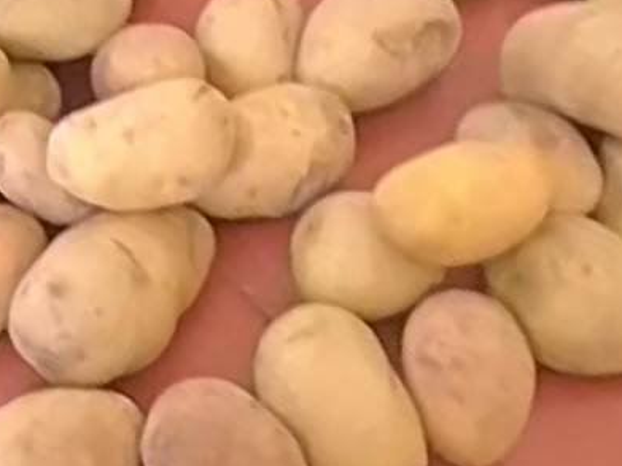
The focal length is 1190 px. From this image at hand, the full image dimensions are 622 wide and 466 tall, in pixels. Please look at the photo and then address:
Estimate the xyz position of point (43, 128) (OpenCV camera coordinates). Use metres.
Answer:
(-0.109, -0.043, 0.479)

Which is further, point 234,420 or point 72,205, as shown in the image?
point 72,205

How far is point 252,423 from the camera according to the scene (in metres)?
0.436

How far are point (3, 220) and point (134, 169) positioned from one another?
63mm

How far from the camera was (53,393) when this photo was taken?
0.444 meters

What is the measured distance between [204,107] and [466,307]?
12.5 cm

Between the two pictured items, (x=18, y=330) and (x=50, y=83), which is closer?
(x=18, y=330)

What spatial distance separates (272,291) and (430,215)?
3.58 inches

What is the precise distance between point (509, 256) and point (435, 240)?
4.2 cm

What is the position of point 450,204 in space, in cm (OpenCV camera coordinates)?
(5.0, -1.1, 45.6)

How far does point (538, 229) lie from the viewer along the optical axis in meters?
0.482

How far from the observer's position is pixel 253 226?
20.49 inches

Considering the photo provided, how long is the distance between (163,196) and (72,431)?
0.098 m

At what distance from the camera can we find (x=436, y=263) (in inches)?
18.19

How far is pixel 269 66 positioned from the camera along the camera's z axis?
1.746ft

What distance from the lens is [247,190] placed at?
19.70 inches

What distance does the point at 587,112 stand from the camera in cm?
48.4

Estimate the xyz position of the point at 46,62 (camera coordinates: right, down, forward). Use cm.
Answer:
(-11.7, -7.6, 52.1)

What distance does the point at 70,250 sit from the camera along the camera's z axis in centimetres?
46.2

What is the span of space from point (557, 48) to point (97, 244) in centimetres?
19.8

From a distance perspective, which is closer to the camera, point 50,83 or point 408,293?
point 408,293
